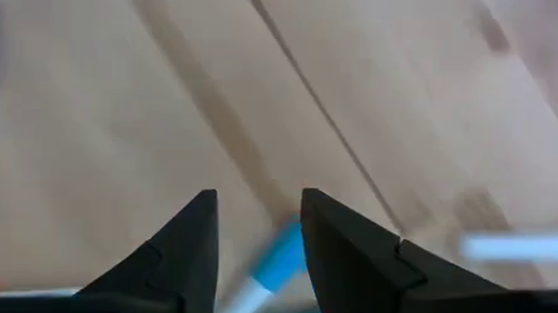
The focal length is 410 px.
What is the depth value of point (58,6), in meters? 0.161
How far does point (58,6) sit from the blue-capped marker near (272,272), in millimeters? 145
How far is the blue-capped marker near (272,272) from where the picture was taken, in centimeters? 17.6
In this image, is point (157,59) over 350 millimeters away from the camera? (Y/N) N
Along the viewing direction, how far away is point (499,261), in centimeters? 19.2
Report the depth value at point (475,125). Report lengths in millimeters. 191
